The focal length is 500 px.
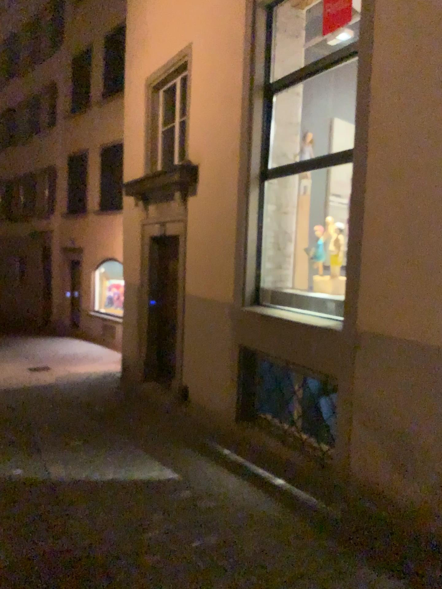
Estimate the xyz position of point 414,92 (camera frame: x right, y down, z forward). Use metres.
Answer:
(1.25, -1.26, 3.21)

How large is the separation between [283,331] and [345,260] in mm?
1017

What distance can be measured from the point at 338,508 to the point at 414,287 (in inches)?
64.4

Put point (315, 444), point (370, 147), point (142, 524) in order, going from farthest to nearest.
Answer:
point (315, 444) → point (370, 147) → point (142, 524)

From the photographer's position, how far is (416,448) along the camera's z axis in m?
3.17

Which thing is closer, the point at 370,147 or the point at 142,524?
the point at 142,524

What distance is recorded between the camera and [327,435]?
13.6ft

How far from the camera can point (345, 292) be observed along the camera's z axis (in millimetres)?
3719

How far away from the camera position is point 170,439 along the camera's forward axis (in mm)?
4953

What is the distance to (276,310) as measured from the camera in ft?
15.1

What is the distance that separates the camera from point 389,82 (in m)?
3.40

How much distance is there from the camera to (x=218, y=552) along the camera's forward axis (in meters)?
2.98

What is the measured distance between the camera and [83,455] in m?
4.53

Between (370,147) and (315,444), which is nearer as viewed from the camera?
(370,147)

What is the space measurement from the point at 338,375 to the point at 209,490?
1.33 metres

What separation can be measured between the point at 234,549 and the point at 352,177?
265 cm

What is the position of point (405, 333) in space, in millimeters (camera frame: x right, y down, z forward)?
(1218, 300, 3273)

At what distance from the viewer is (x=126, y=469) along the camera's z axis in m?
4.25

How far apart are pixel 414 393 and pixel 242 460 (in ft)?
6.06

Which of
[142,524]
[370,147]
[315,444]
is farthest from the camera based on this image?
[315,444]

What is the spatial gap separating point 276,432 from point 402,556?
6.46ft

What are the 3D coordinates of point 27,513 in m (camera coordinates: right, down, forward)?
(-1.34, 1.57, 3.47)
